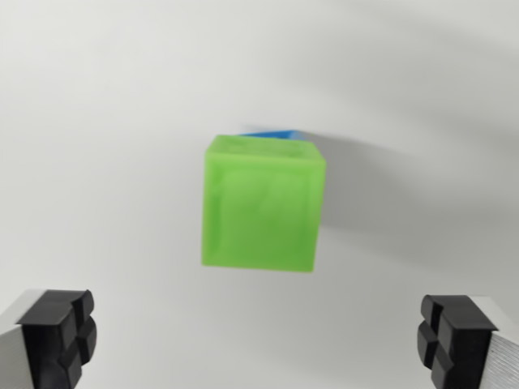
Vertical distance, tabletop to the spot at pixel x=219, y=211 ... 4 in
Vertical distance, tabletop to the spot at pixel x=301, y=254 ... 4 in
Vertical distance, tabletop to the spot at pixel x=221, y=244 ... 4 in
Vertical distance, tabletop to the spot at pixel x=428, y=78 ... 0 in
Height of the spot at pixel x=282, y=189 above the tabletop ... 4 in
